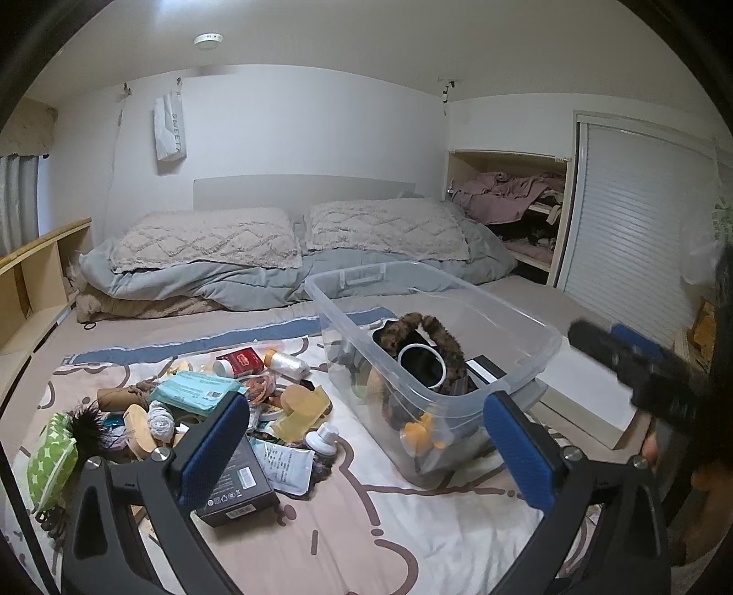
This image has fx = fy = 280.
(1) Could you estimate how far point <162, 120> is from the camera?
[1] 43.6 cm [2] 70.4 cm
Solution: 2
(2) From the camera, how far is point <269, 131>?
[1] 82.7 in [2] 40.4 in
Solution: 2
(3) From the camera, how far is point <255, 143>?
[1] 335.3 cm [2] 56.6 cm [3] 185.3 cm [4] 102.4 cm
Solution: 4
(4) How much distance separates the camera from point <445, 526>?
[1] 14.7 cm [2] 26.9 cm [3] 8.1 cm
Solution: 2
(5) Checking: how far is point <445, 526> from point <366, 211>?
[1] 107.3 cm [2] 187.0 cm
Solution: 1
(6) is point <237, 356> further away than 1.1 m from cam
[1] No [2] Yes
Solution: 1
